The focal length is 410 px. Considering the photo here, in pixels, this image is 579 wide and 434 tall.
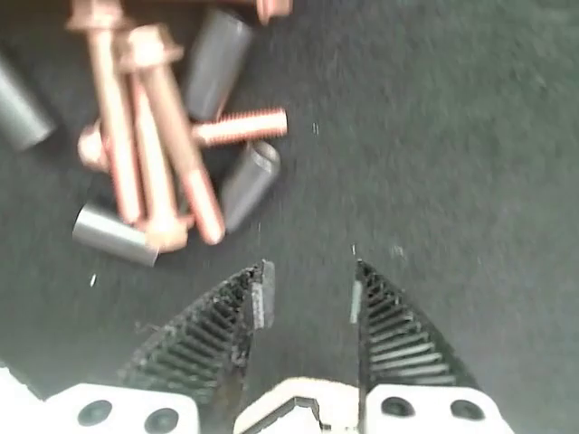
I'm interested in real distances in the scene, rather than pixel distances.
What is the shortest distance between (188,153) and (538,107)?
0.133 meters

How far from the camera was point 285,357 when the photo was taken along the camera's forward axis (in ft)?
0.727

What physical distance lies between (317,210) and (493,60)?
8.6 centimetres

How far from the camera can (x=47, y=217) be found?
0.602ft

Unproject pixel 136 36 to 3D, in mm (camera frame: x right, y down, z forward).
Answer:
(-51, -60, 142)

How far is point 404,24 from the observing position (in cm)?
14.1

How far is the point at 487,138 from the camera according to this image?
0.159 m

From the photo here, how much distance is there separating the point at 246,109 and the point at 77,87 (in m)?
0.064

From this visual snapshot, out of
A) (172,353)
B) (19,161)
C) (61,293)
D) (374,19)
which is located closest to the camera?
(172,353)

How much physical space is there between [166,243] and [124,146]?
0.044m

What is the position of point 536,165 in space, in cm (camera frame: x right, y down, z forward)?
(10.0, -1.8, 16.3)

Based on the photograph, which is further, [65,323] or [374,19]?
[65,323]

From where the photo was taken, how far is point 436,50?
14.4cm

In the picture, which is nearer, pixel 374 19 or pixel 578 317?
pixel 374 19

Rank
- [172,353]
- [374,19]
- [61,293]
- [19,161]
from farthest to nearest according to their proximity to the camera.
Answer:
1. [61,293]
2. [19,161]
3. [374,19]
4. [172,353]

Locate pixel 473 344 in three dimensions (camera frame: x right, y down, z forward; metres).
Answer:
(0.097, 0.069, 0.212)

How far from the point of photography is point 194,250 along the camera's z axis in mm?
191

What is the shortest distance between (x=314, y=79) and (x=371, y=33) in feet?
0.080

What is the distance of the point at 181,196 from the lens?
17.4cm

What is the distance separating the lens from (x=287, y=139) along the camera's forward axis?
162mm

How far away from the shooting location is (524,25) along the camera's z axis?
0.139 meters

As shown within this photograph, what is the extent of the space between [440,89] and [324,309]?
114mm
